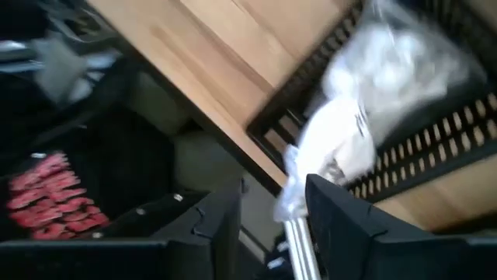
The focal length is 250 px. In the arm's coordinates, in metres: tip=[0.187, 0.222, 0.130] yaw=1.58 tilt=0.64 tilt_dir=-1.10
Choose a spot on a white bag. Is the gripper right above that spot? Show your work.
White bag: at (365, 101)
Spot straight below the gripper: (330, 116)
Gap right in the image ≈ 0.016 m
Gap up in the image ≈ 0.010 m
Image right, in the arm's axes = (cos(yaw), sin(yaw)) = (cos(1.58), sin(1.58)) = (-0.009, 1.000)
Image up, in the arm's axes = (-sin(yaw), cos(yaw)) = (-1.000, -0.009)
Move = gap right * image right + gap up * image up = 0.016 * (-0.009, 1.000) + 0.010 * (-1.000, -0.009) = (-0.010, 0.016) m
New position = tip + move = (0.187, 0.222) + (-0.010, 0.016) = (0.177, 0.238) m
Length of the move = sqrt((-0.010)^2 + 0.016^2) = 0.019 m
Lined up (within 0.02 m)? 0.019 < 0.02, so yes
